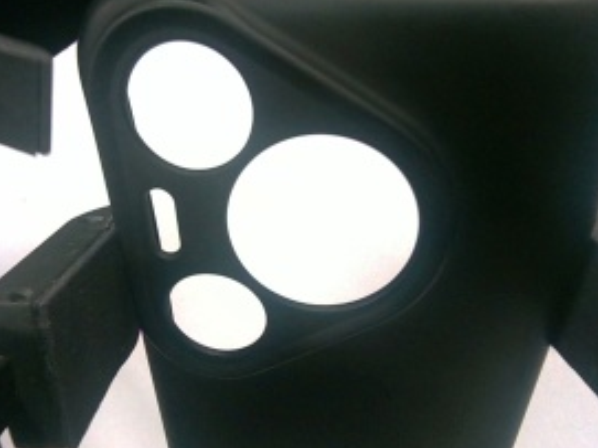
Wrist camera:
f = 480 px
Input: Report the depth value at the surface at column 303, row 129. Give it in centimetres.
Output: 7.0 centimetres
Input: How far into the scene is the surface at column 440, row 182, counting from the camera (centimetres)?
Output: 6.9 centimetres
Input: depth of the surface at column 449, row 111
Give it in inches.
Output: 2.6 inches
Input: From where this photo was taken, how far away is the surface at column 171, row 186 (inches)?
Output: 3.1 inches
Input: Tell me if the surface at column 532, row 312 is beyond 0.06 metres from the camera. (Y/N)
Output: Y
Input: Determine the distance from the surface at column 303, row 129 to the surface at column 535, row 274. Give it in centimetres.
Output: 4.3 centimetres
